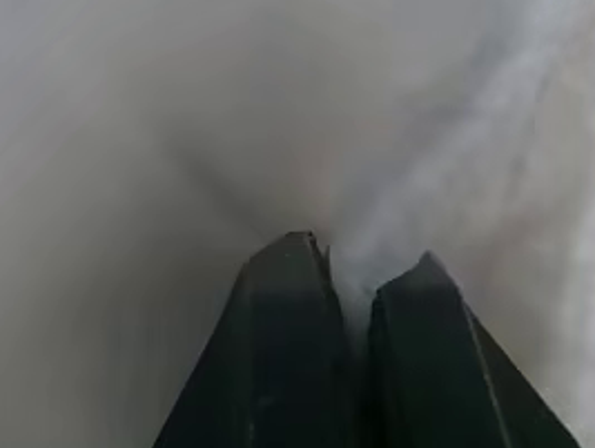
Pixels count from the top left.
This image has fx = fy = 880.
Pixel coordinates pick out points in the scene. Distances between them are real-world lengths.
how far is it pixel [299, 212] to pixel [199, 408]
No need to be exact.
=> 0.04 meters.
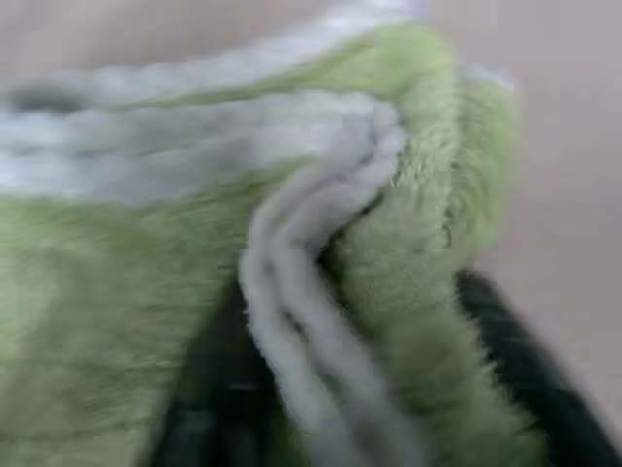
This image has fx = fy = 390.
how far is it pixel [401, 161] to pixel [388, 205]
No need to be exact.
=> 0.01 meters.
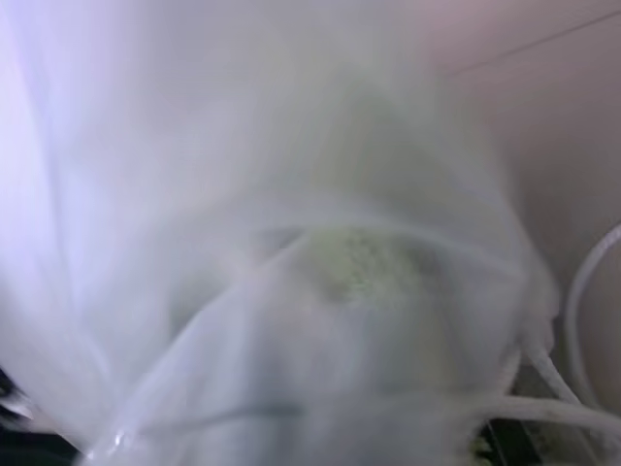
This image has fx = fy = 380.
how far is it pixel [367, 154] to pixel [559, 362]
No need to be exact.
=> 0.09 meters.
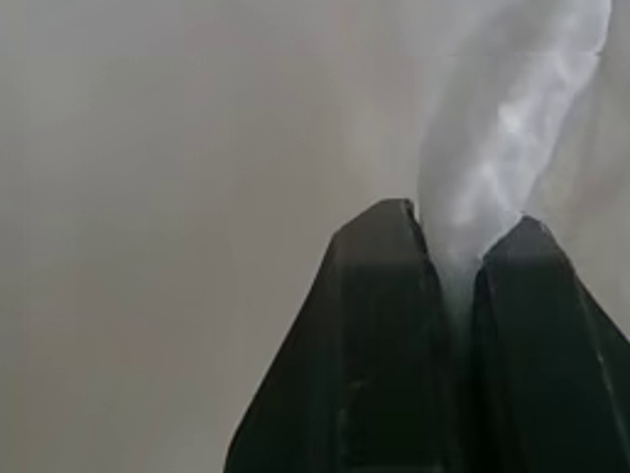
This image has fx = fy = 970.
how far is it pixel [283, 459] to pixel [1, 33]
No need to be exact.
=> 0.10 meters.
